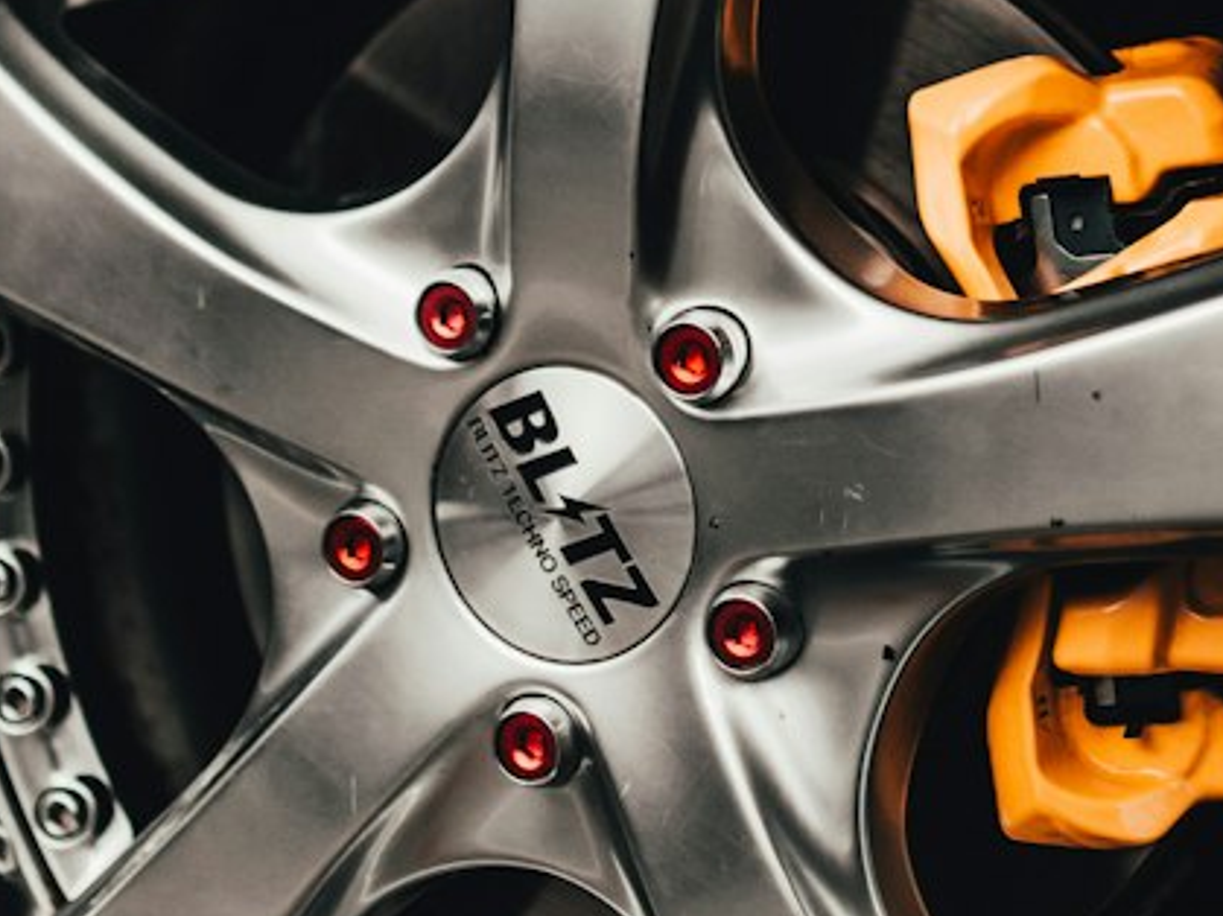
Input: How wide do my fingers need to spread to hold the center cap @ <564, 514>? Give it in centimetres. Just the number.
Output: 6.6
